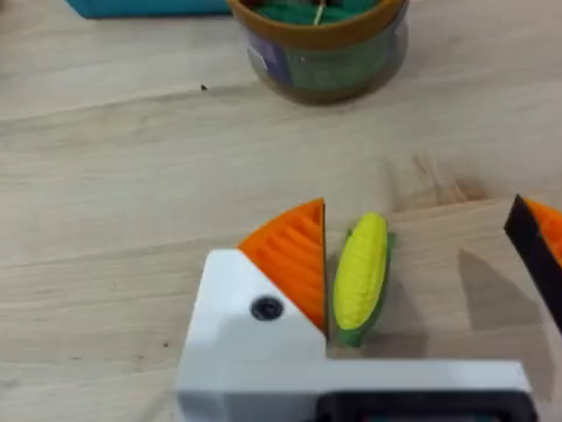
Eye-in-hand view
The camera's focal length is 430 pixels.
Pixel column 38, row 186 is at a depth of 22.6 cm.
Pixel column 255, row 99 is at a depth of 22.5 cm.
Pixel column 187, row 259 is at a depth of 24.8 cm.
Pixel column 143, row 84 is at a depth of 22.9 cm.
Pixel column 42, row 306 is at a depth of 24.4 cm.
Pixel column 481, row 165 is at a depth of 25.1 cm.
